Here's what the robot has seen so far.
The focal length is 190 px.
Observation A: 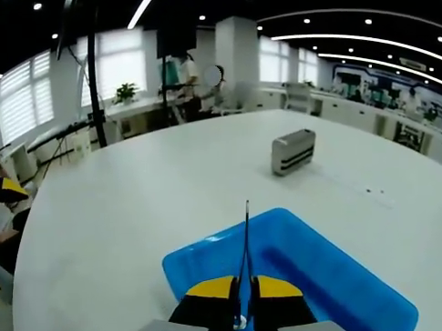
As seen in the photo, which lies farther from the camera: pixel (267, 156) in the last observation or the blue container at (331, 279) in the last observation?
Pixel (267, 156) in the last observation
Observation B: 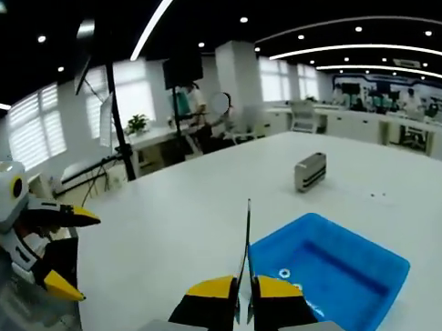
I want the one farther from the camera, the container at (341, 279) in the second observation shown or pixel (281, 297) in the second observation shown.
The container at (341, 279) in the second observation shown
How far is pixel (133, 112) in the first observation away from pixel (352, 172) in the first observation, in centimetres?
~203.2 cm
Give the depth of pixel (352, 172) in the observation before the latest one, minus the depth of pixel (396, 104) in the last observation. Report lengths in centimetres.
-282.1 cm
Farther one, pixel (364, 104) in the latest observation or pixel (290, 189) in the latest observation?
Pixel (364, 104) in the latest observation
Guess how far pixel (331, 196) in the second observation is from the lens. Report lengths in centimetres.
~36.9 cm
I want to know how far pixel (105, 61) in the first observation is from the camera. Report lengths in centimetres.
~313.1 cm
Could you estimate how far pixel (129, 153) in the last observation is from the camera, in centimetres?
~84.5 cm
